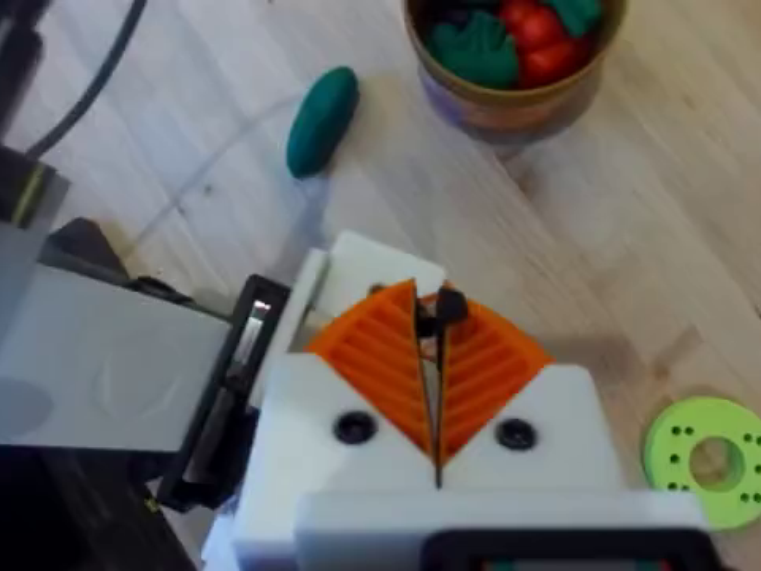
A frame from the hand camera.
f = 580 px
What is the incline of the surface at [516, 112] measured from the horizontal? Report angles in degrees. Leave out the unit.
84
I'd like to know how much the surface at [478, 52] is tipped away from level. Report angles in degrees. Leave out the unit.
10
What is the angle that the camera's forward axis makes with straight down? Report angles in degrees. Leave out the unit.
8
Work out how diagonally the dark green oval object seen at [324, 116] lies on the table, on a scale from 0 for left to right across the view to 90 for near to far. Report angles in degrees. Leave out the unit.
64
